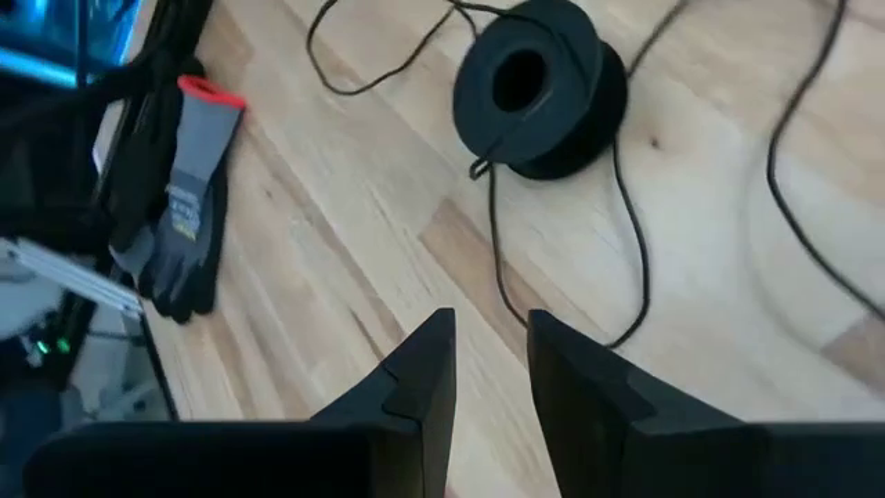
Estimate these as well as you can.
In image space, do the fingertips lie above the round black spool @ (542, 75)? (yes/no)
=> no
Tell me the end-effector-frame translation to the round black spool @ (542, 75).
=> 2.6 cm to the right, then 5.9 cm up, then 9.7 cm forward
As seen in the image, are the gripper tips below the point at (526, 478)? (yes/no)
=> no
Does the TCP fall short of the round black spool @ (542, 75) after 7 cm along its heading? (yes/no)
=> yes
